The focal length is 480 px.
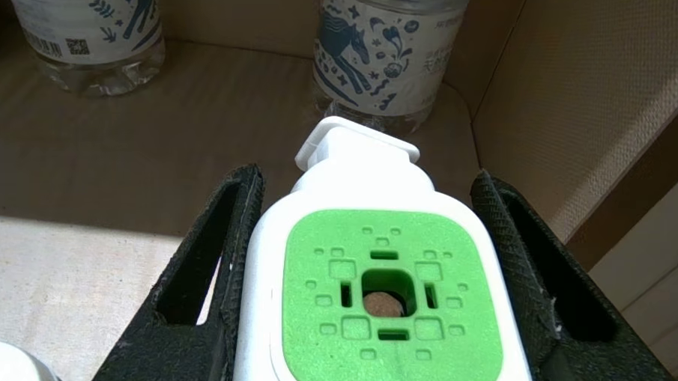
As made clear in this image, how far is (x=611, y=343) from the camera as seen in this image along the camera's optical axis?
76 millimetres

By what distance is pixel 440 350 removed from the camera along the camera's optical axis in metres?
0.08

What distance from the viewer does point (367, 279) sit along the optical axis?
8.4 cm

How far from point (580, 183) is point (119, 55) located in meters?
0.22

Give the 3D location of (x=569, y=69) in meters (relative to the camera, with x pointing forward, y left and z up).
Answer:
(0.189, -0.089, 0.047)

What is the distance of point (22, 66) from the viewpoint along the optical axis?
0.26 m

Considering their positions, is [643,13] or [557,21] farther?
[557,21]

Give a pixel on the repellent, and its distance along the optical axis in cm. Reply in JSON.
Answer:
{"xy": [389, 305], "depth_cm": 8.5}

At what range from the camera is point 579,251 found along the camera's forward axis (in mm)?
177

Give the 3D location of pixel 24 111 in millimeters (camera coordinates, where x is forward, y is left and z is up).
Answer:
(243, 162, 41)

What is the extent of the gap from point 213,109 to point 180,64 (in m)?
0.04

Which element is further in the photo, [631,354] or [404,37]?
[404,37]

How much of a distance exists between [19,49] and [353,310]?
0.926 feet

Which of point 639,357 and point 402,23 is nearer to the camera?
point 639,357

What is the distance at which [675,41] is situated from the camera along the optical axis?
0.14m

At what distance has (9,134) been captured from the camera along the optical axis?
23.3 cm

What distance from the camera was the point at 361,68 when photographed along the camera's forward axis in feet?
0.73

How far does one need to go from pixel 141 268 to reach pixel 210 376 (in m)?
0.14
